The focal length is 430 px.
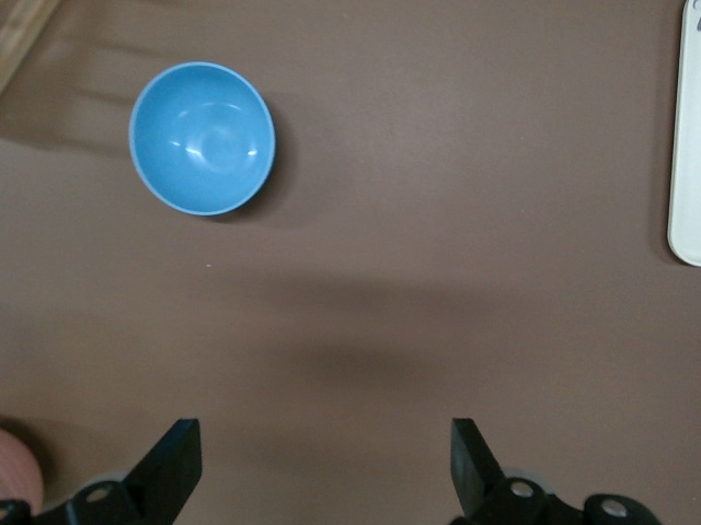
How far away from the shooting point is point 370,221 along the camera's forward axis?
43.2 centimetres

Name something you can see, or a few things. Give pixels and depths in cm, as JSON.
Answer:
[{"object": "blue bowl", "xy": [203, 137], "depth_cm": 42.0}]

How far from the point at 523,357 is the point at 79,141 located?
51.8cm

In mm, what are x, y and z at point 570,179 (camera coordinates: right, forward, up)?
(210, 411, 85)

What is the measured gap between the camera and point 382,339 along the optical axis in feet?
1.475

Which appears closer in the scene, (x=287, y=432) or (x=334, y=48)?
(x=334, y=48)

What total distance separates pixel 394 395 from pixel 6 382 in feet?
1.485

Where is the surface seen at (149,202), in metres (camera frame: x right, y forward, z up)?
(-0.217, 0.447, 0.068)

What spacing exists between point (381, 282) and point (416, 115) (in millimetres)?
170

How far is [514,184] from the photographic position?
16.36 inches

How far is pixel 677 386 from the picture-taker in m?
0.433

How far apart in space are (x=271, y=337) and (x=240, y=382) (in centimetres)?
6.4

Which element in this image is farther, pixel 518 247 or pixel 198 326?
pixel 198 326

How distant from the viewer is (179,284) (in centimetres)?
45.8

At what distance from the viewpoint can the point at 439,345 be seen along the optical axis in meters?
0.446

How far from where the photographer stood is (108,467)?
0.499m

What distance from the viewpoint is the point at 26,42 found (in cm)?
42.5

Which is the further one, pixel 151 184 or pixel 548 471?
pixel 548 471
